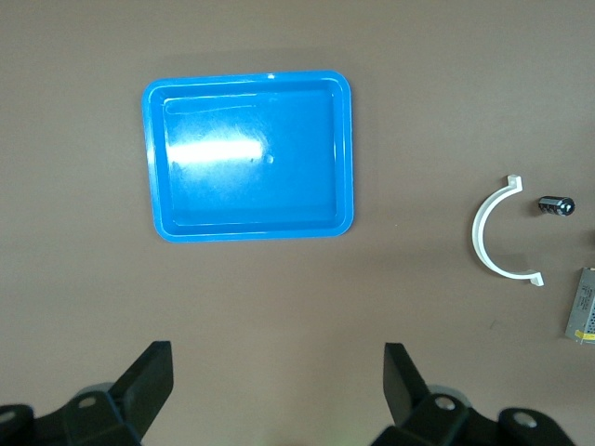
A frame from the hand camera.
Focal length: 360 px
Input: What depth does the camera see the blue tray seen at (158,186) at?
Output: 0.596 meters or so.
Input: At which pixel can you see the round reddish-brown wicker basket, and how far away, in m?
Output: I can't spot any round reddish-brown wicker basket.
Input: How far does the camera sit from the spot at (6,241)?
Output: That's 0.635 meters.
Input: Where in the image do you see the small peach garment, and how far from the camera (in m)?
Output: I don't see any small peach garment in this image.
